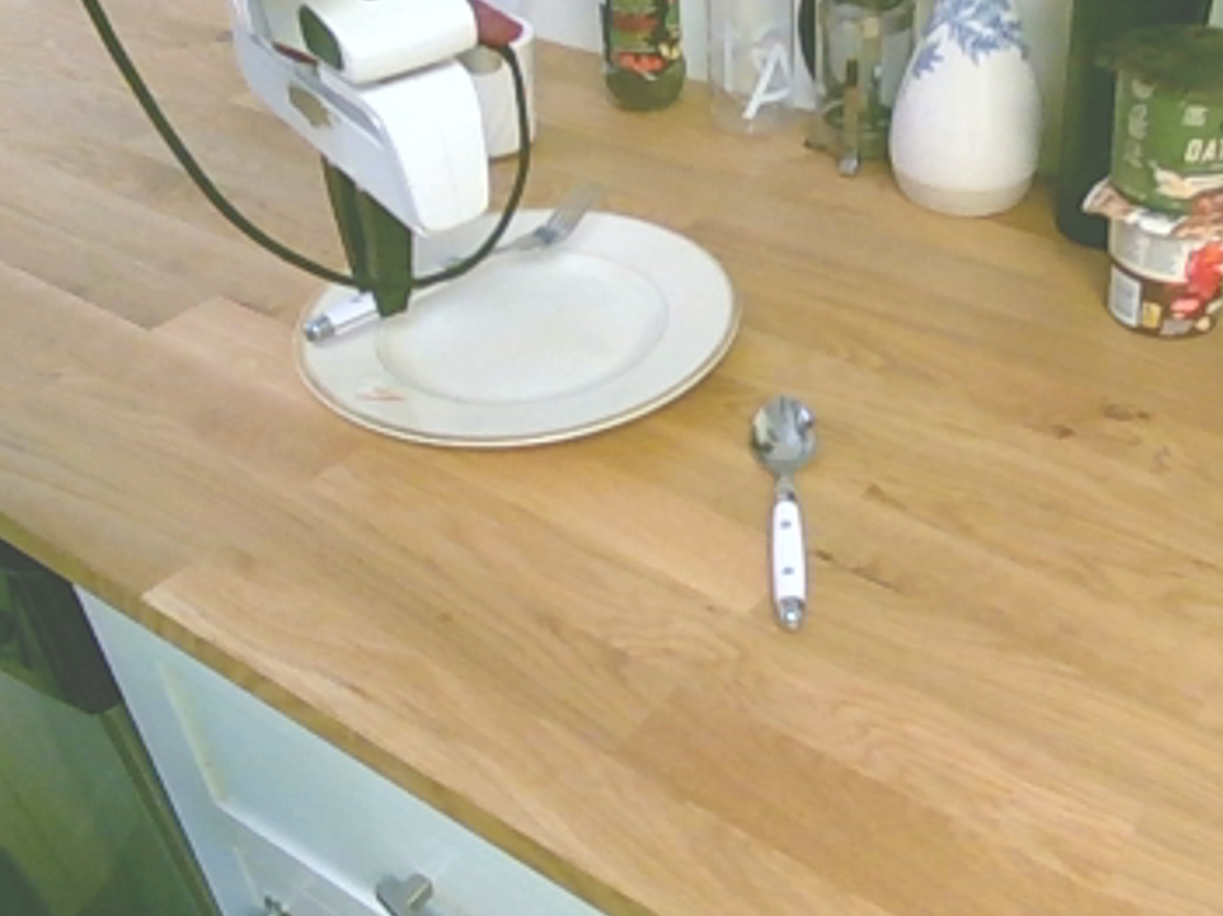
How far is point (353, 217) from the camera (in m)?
0.728
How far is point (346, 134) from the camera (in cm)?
66.2
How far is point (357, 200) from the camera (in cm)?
71.0
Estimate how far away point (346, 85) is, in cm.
61.2
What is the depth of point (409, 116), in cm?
60.7
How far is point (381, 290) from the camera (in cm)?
74.7
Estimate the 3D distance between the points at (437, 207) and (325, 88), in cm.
9.4
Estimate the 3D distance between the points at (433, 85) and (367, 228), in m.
0.127
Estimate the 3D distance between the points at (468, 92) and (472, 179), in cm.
4.0
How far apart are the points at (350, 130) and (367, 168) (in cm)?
1.9
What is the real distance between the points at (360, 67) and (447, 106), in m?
0.043
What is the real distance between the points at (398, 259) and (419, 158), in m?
0.133
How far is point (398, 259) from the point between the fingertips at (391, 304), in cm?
4.0
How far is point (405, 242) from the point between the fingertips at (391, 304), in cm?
5.0
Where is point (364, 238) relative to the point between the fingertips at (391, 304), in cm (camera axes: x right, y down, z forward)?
-0.2, -3.0, -4.5
